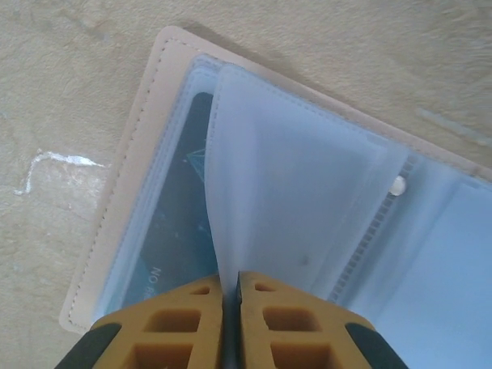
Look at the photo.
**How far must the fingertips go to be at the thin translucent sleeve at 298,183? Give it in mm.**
about 36 mm

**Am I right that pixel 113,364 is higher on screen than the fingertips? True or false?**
false

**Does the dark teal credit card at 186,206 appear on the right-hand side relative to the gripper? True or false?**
false

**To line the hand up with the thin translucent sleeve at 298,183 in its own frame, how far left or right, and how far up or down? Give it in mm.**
right: 19 mm / up: 27 mm

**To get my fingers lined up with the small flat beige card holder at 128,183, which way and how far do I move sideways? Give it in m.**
left: 0.035 m

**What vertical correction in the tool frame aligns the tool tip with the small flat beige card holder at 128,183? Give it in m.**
up: 0.023 m

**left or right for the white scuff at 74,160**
left

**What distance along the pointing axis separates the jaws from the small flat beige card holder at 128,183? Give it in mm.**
about 22 mm

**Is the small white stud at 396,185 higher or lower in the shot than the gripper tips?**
higher

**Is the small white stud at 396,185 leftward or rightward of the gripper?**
right

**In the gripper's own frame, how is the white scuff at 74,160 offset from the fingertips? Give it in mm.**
left: 52 mm / up: 29 mm / forward: 26 mm

